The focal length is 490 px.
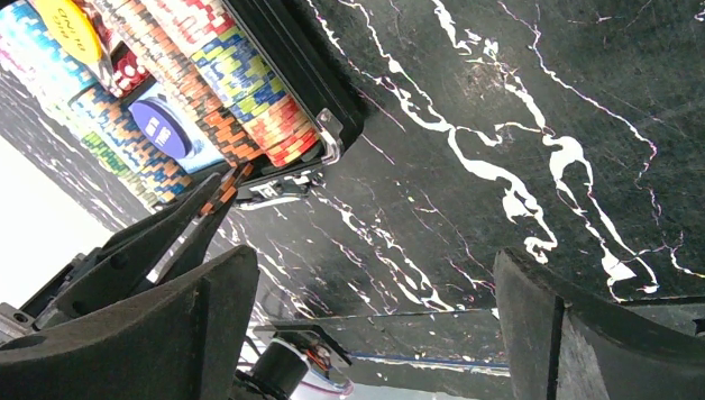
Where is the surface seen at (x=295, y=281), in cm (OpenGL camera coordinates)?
(-5.7, -8.4, -51.0)

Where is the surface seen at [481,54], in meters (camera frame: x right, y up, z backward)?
(0.056, 0.063, -0.206)

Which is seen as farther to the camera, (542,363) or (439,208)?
(439,208)

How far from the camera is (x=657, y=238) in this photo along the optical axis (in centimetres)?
21.6

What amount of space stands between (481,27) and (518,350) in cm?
13.6

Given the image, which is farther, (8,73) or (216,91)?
(8,73)

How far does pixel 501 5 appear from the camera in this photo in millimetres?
186

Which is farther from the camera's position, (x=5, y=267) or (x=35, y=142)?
(x=5, y=267)

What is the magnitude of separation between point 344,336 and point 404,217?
0.27m

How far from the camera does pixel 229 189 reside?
289mm

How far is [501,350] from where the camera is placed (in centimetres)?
37.4

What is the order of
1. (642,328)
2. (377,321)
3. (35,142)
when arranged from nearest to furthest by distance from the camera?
(642,328) < (377,321) < (35,142)

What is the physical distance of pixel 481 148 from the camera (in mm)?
243

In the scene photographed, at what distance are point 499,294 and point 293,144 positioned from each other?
151 millimetres

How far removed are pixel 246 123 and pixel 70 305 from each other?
0.377 ft

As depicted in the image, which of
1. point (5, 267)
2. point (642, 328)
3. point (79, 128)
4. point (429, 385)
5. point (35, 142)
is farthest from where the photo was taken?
point (5, 267)

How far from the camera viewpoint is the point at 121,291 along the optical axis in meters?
0.25

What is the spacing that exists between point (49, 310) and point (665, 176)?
26.7 cm

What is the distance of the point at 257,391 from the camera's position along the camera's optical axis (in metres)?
0.59

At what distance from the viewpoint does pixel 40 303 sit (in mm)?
245

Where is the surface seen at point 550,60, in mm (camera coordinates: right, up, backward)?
(80, 56, -189)

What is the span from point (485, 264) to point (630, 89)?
0.15 m

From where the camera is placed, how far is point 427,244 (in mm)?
328
